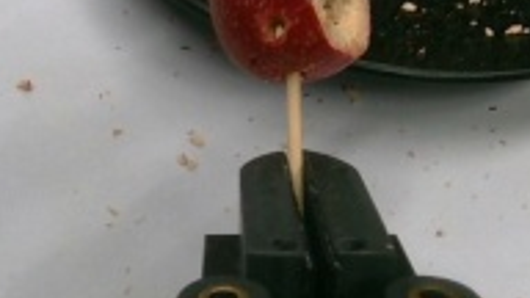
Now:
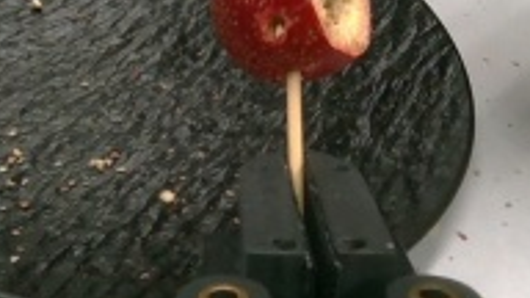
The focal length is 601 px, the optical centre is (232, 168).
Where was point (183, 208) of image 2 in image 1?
[425, 15]
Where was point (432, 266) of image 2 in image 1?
out of view
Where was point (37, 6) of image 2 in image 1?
out of view
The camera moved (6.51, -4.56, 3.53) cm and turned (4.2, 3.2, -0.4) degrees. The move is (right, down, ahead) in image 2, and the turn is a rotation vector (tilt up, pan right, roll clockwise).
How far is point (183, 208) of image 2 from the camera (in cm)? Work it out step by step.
Same point in image 1: (425, 15)
Lens distortion: small
Without the rotation = (425, 15) rotated by (-4.2, -3.2, 0.4) degrees = (387, 64)
Disparity in x = 387 - 183 = 204 px
Pixels from centre = 387 - 232 = 155 px
Depth = (focal length × move right - pixels from centre × move ahead) / disparity = (601 × 6.51 - 155 × 3.53) / 204 = (3912.51 - 547.15) / 204 = 3365.36 / 204 = 16.5 cm
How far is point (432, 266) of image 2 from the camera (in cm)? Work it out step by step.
Same point in image 1: out of view, so can't triangulate
Estimated depth ≈ 17.8 cm
